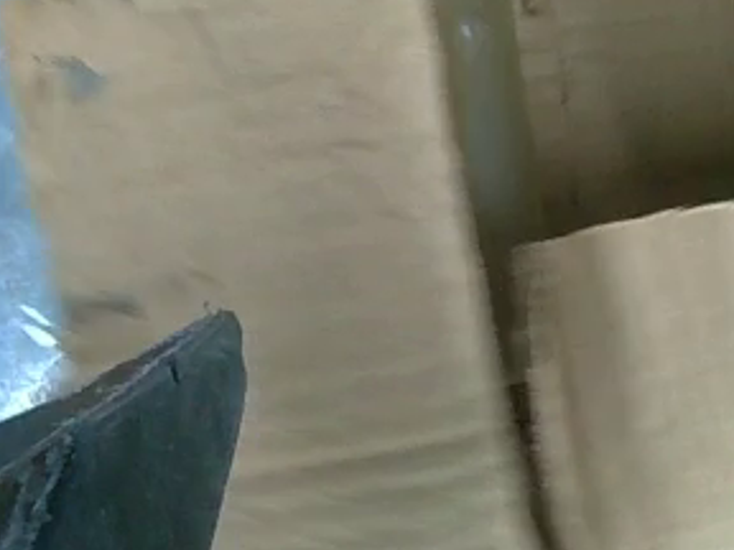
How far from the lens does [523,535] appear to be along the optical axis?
176 mm

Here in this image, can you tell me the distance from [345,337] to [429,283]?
0.016 metres

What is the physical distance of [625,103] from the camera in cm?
35.0

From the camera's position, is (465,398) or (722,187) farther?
(722,187)

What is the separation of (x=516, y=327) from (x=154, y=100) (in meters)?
0.080

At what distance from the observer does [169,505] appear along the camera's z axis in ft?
0.415

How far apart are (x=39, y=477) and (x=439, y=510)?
85mm

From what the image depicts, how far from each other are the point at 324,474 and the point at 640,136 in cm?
22.9

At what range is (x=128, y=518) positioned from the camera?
11.5 cm

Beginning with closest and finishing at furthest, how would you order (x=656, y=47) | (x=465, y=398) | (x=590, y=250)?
(x=465, y=398)
(x=590, y=250)
(x=656, y=47)

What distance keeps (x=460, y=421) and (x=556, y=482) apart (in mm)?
27

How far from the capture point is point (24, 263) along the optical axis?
32.5cm

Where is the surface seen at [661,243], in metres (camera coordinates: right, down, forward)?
(0.057, -0.006, 0.187)

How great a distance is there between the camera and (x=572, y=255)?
0.631 ft

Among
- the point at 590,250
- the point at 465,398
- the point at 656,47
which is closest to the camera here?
the point at 465,398

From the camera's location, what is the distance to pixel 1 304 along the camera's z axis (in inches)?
12.76

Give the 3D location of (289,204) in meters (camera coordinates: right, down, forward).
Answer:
(-0.012, -0.012, 0.172)

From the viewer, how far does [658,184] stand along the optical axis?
352 millimetres

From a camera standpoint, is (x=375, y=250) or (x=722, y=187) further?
(x=722, y=187)

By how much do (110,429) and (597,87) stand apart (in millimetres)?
276

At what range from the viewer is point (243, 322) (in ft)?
0.567

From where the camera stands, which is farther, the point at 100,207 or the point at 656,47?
the point at 656,47

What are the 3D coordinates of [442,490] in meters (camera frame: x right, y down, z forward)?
(0.013, 0.035, 0.167)
